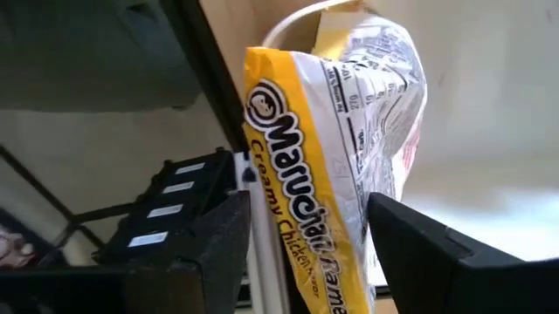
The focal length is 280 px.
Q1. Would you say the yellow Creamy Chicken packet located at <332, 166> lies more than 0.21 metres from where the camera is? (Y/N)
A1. N

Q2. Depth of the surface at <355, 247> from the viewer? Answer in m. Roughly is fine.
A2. about 0.10 metres

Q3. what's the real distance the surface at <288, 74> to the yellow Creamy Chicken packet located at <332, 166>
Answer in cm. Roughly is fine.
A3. about 3 centimetres

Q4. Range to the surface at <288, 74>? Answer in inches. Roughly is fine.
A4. about 3 inches

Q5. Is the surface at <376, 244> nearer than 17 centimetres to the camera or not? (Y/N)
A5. Y

